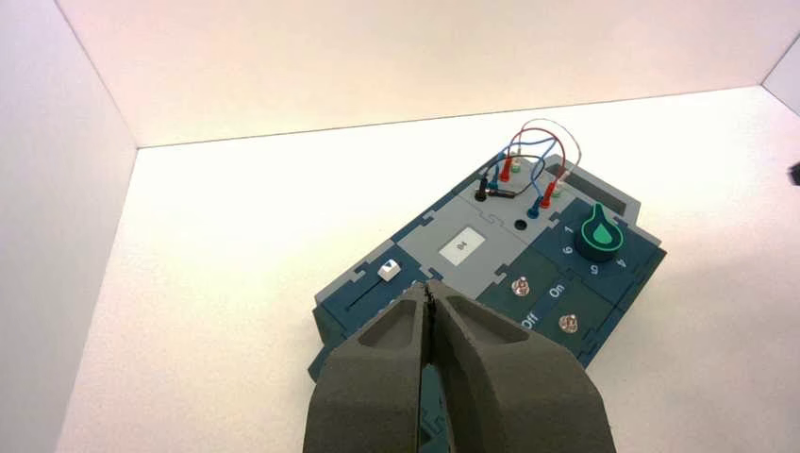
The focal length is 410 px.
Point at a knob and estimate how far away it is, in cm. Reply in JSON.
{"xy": [598, 236], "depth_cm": 41.2}
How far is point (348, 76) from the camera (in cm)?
60.8
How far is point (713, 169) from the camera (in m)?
0.635
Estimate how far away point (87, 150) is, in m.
0.496
